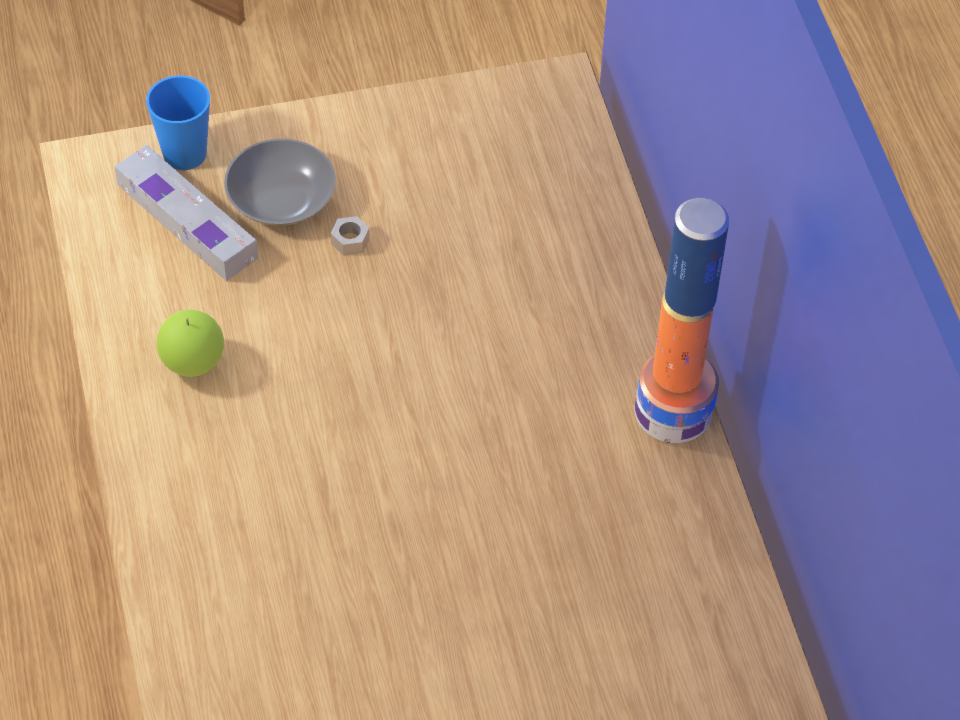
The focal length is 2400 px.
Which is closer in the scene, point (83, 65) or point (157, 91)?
point (157, 91)

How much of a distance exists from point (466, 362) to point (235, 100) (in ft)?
3.977

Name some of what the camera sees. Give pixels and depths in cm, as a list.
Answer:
- can [696, 257]: 236.2 cm
- bowl [280, 181]: 280.0 cm

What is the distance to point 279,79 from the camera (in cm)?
376.8

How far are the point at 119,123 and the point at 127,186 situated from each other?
95.9 centimetres

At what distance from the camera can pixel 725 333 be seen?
2.627 metres

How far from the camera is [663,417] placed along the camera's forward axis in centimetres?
255.8

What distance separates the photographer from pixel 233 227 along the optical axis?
2719mm

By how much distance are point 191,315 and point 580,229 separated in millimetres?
471

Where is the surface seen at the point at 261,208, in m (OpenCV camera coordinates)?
(-0.253, -0.175, 2.776)

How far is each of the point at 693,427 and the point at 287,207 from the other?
0.553m

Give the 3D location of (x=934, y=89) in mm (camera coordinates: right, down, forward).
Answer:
(716, -426, 3782)

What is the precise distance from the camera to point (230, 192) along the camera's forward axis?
2.761 m

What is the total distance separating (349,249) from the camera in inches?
107.71

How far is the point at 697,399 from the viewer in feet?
8.367

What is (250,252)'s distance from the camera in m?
2.717

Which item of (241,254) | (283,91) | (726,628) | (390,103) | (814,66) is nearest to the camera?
(814,66)

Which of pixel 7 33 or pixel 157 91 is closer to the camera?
pixel 157 91
